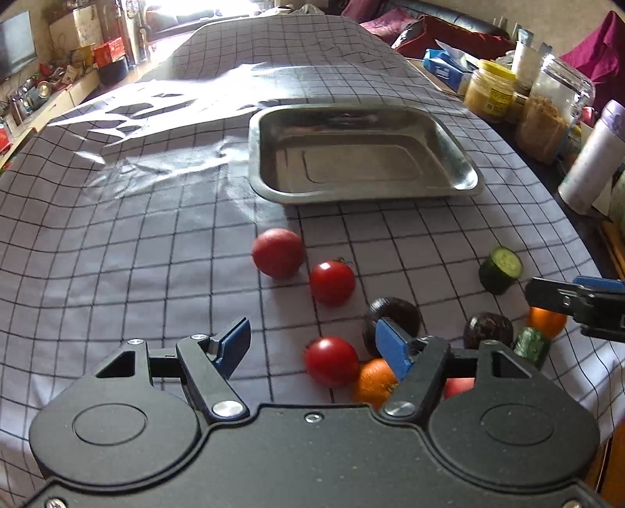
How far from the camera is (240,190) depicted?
0.953ft

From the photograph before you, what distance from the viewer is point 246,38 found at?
1.849ft

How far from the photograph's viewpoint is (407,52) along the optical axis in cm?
73.8

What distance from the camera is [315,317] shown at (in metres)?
0.21

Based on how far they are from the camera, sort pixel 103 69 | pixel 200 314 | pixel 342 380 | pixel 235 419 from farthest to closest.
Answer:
pixel 103 69 → pixel 200 314 → pixel 342 380 → pixel 235 419

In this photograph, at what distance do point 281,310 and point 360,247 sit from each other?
89 mm

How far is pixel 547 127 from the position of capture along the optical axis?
326 mm

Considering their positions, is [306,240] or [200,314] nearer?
[200,314]

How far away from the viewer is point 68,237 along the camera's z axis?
0.810ft

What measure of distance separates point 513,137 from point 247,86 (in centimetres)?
47.8

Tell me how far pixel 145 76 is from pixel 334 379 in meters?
0.75

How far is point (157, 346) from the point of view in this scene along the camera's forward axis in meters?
0.19

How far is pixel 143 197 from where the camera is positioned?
0.28m

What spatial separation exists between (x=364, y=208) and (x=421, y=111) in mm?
199

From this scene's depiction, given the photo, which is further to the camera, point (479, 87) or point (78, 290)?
point (479, 87)

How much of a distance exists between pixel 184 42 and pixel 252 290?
0.72m

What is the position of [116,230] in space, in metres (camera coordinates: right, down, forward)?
(-0.210, -0.025, 0.255)

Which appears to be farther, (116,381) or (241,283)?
(241,283)

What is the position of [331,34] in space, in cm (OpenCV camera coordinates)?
(4.1, -55.8, 58.6)

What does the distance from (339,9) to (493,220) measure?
3989mm

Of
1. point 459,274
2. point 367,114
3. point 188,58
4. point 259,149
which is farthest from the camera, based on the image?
point 188,58

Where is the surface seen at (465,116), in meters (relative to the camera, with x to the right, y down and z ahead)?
(0.267, -0.245, 0.428)

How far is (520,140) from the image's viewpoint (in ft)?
1.26
